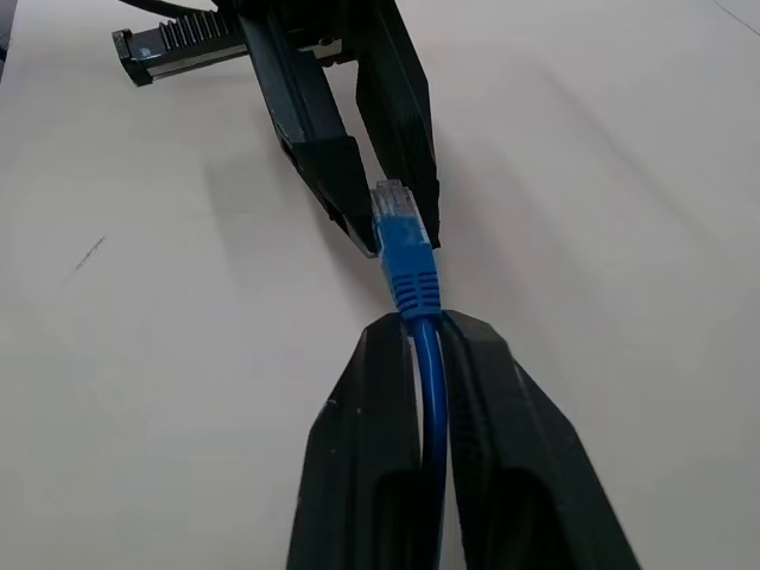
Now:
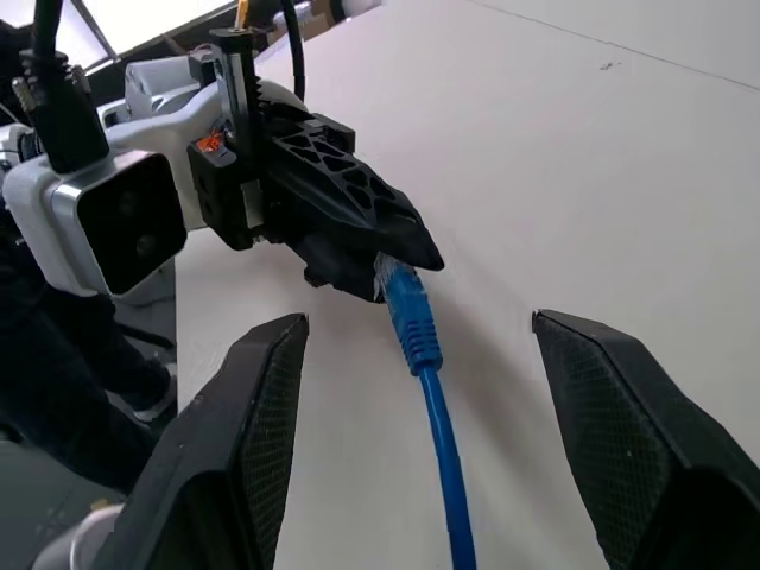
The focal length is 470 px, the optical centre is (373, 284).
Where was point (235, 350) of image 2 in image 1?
on the gripper
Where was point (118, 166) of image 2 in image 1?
out of view
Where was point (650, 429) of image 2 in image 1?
on the gripper
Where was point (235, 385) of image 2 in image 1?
on the gripper
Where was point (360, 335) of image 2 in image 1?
[270, 202]
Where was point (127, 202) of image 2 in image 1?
out of view
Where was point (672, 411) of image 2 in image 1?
on the gripper
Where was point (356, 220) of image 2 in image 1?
moved
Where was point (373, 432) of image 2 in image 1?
[263, 329]
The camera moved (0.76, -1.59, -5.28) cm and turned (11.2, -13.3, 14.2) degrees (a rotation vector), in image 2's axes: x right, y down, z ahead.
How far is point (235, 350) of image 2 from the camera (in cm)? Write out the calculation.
In image 1: it moves with the camera, so can't triangulate
Depth by eye ≈ 7.9 cm
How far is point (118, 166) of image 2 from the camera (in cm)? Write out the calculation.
In image 1: out of view, so can't triangulate
Depth by eye ≈ 14.9 cm
